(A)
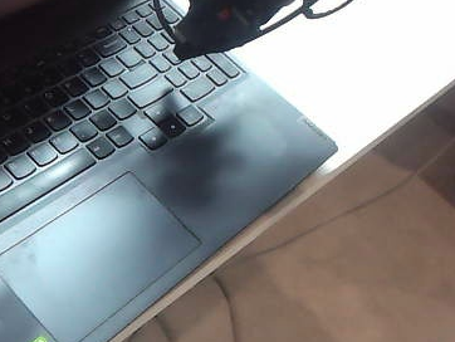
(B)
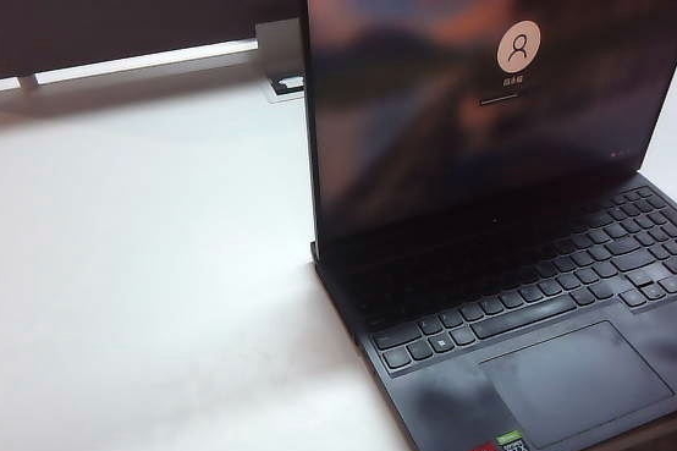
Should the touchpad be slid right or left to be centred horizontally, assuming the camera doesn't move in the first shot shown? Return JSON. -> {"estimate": "right"}
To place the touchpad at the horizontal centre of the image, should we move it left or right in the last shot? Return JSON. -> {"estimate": "left"}
